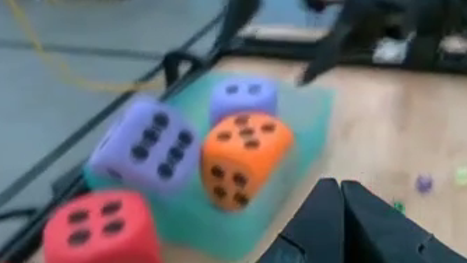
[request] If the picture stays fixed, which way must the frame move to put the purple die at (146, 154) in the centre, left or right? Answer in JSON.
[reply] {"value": "left"}
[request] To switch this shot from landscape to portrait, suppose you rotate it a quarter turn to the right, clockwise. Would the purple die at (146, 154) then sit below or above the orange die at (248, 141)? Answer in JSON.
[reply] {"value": "above"}
